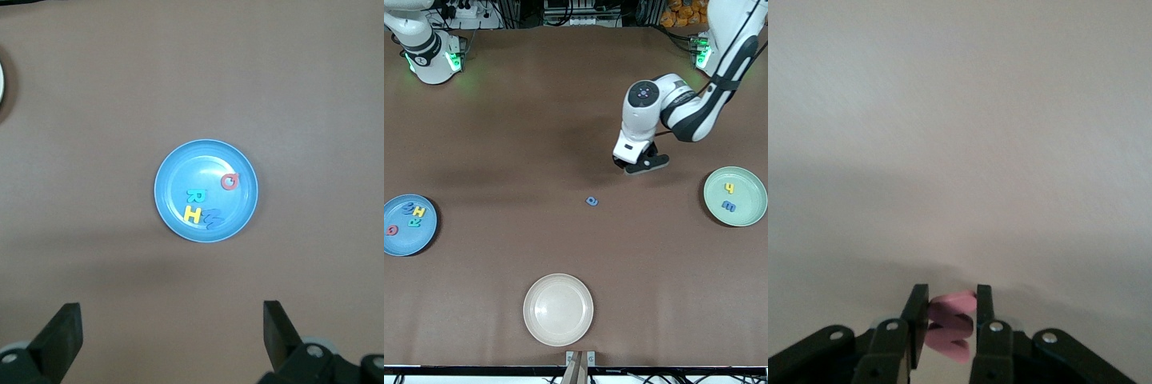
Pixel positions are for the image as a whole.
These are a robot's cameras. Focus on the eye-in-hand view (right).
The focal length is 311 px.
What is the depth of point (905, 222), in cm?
19.8
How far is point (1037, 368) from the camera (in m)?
0.106
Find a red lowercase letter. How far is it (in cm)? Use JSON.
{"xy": [951, 328], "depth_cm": 15.4}
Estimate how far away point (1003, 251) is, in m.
0.196
